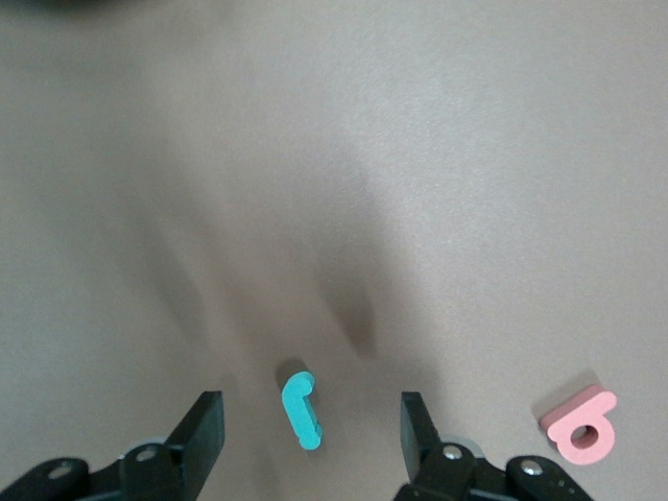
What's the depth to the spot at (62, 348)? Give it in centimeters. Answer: Around 18.4 centimeters.
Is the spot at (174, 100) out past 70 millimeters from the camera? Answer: Yep.
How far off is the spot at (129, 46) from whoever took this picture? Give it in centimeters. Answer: Around 16.8 centimeters.
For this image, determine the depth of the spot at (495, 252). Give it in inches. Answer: Around 6.7 inches.
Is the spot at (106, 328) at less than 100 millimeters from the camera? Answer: Nope.
